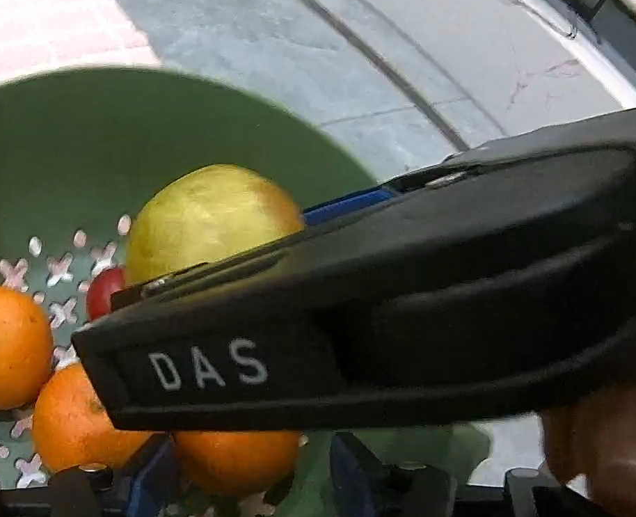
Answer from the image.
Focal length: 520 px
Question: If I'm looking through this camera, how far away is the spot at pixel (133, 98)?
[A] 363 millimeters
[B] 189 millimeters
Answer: [B] 189 millimeters

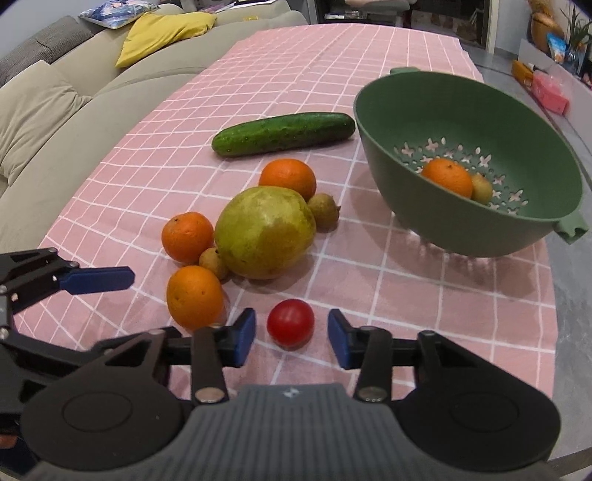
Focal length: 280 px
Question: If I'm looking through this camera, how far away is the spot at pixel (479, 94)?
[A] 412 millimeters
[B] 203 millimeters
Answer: [B] 203 millimeters

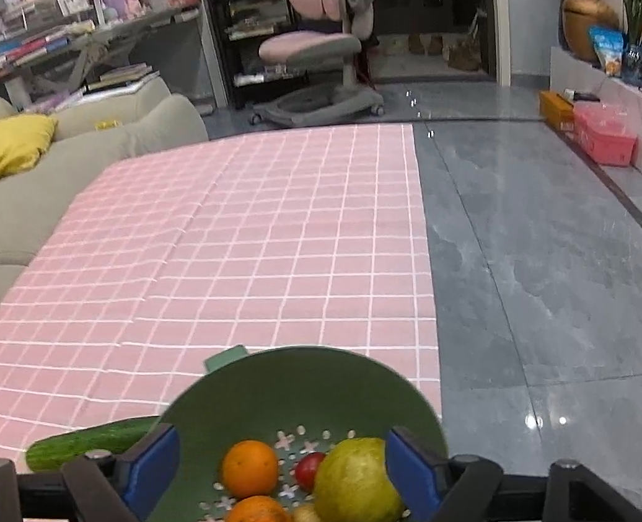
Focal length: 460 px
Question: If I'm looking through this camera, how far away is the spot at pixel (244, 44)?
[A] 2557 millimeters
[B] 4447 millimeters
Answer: [A] 2557 millimeters

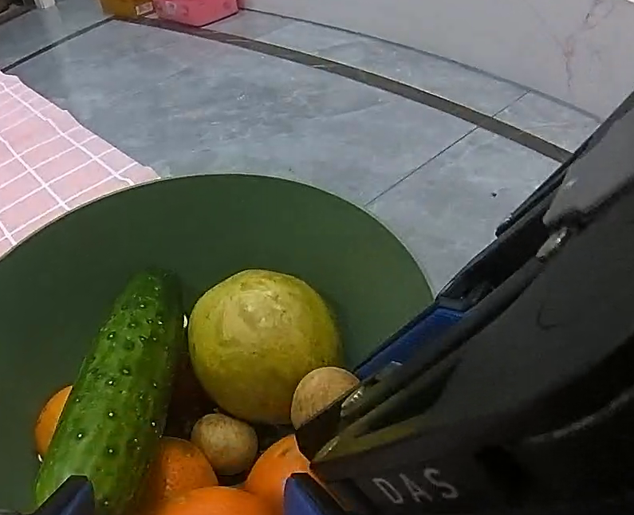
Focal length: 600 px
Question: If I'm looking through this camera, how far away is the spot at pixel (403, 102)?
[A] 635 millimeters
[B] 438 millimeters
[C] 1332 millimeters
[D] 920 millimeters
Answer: [C] 1332 millimeters

